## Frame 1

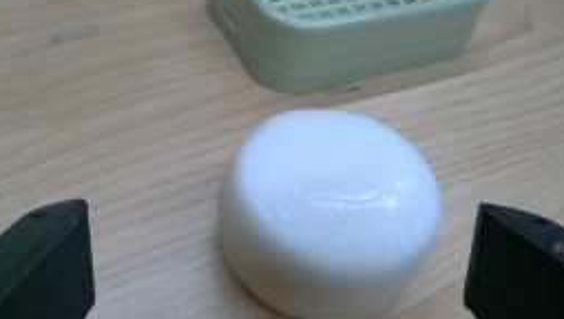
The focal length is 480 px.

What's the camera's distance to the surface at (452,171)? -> 20.6cm
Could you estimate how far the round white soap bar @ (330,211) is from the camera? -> 13.3cm
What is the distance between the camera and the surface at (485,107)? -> 23.7cm
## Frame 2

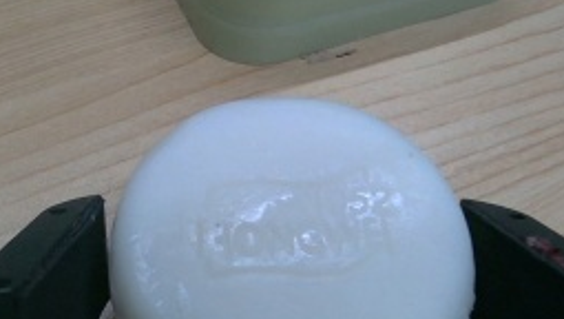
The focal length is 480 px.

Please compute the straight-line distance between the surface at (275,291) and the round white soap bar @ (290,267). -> 0.5cm
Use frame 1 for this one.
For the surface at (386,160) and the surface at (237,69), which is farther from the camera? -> the surface at (237,69)
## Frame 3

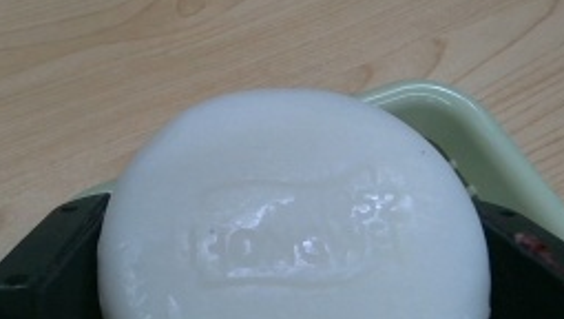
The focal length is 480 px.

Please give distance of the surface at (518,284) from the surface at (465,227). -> 1.2cm
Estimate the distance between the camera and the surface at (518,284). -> 7.8cm
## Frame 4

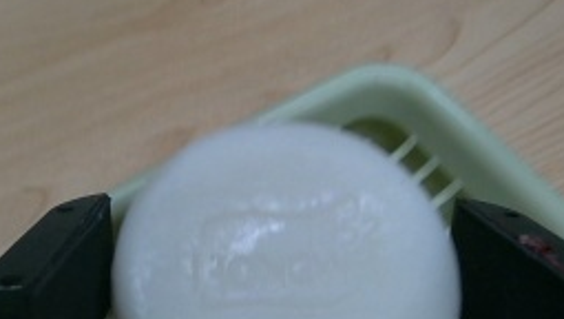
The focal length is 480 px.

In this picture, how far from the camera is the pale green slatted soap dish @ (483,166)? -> 13.0cm
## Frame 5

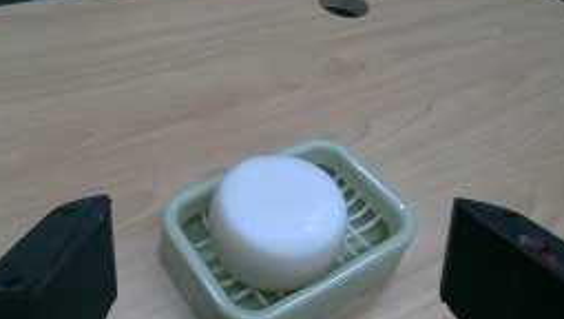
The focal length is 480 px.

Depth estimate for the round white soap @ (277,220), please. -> 21.8cm
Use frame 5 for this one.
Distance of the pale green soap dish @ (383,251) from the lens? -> 24.3cm
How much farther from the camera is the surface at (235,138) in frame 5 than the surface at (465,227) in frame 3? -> 24.6cm
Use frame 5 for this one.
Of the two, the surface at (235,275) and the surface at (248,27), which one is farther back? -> the surface at (248,27)
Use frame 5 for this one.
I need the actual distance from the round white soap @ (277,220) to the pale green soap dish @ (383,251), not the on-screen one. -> 6.1cm
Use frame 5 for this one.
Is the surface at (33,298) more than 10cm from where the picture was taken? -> nope
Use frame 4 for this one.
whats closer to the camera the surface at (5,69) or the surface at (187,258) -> the surface at (187,258)
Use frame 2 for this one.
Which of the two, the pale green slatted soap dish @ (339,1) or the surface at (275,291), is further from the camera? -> the pale green slatted soap dish @ (339,1)
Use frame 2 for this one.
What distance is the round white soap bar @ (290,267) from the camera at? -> 7.3cm
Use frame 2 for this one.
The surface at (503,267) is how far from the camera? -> 8.2cm
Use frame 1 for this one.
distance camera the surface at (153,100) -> 20.1cm
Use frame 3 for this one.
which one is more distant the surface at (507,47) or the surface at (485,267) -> the surface at (507,47)
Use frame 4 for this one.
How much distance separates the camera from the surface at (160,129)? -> 16.0cm
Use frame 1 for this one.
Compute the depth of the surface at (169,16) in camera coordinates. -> 24.1cm
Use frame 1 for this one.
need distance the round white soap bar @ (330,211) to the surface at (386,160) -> 2.5cm
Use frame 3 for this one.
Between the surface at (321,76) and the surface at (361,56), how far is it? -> 1.9cm
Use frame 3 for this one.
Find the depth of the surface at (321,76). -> 17.9cm
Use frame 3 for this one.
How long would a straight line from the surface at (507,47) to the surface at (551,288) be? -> 15.0cm
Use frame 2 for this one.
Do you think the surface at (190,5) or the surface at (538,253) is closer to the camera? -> the surface at (538,253)
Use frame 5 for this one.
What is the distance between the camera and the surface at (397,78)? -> 41.1cm
